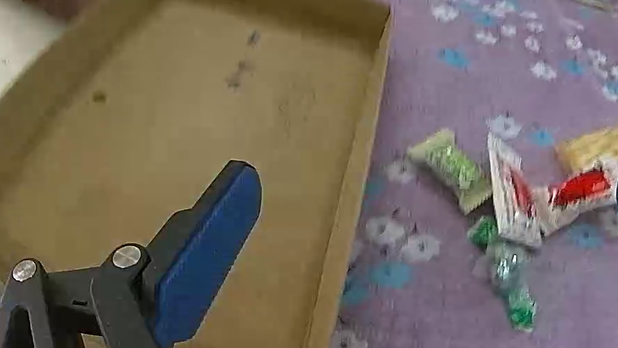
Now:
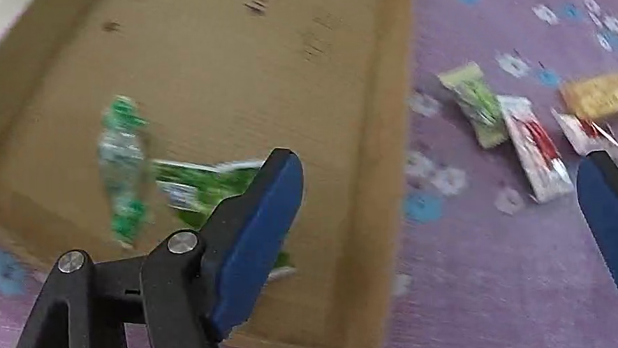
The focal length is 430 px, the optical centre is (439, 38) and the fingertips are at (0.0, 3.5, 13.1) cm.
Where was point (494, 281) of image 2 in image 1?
out of view
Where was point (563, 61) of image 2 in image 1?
[561, 117]
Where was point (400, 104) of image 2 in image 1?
[365, 165]
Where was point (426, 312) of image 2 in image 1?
out of view
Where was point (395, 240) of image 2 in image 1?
[341, 290]
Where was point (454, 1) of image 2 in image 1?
[443, 66]
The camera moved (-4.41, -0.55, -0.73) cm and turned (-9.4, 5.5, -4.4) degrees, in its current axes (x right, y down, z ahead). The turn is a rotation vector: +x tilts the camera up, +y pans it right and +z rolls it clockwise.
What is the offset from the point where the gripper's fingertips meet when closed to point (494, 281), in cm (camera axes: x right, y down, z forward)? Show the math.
Match in image 1: out of view, so can't triangulate
Depth ≈ 19.7 cm
Right of the camera ≈ 2.9 cm
Down from the camera ≈ 12.6 cm
Offset = (right, down, depth) - fingertips = (2.9, 12.6, 19.7) - (0.0, 3.5, 13.1) = (2.9, 9.1, 6.6) cm
Would the fingertips close on that exact spot? no
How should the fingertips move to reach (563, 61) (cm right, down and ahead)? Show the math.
Match in image 1: (561, 117)
Lens distortion: small
Without the rotation = (561, 117) rotated by (9.4, -5.5, 4.4) degrees = (512, 52)
Shift in x = 512 - 563 = -51 px
Pixels from centre = 512 - 439 = 73 px
Depth = (focal length · move right - pixels from centre · move ahead) / shift = (430 · (-4.41) - 73 · (-0.73)) / (-51) = (-1896.3 - (-53.29)) / (-51) = -1843.01 / (-51) = 36.1 cm
Right of the camera ≈ 10.7 cm
Down from the camera ≈ 2.0 cm
Offset = (right, down, depth) - fingertips = (10.7, 2.0, 36.1) - (0.0, 3.5, 13.1) = (10.7, -1.5, 23.0) cm
Would the fingertips close on that exact spot? no
